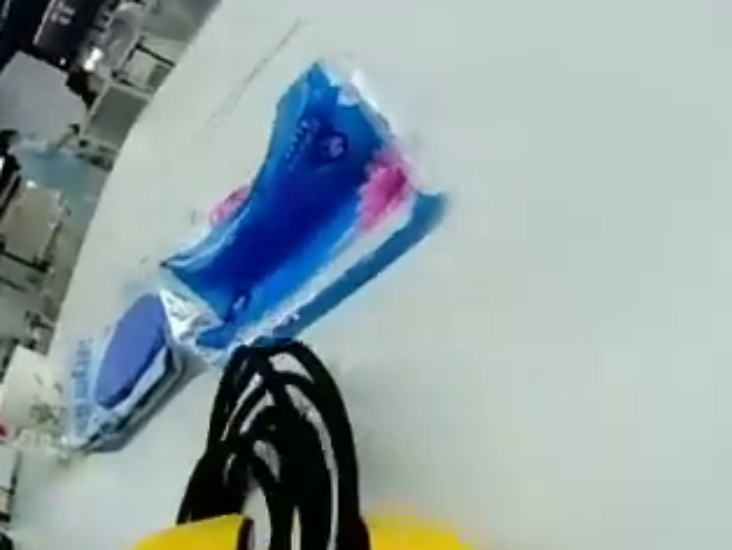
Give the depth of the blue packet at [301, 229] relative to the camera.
20.2cm.
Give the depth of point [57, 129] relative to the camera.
447.2cm.
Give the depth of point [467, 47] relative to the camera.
17.8cm.
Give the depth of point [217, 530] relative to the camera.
8.9cm.
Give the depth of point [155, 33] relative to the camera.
238.6cm.
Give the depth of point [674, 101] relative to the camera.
10.3cm.
